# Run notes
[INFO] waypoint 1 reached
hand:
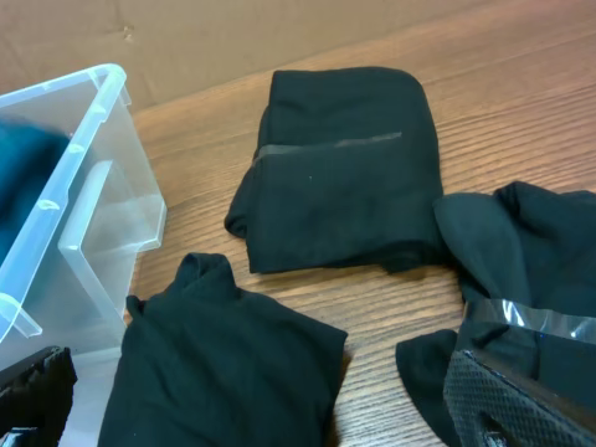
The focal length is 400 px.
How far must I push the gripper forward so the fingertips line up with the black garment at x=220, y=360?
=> 9.0cm
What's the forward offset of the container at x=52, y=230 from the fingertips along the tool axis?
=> 9.9cm
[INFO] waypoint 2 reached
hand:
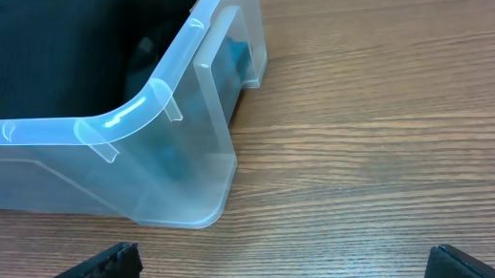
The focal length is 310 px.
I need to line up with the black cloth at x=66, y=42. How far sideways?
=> 15.4cm to the left
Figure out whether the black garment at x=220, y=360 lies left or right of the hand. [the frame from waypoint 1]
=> Left
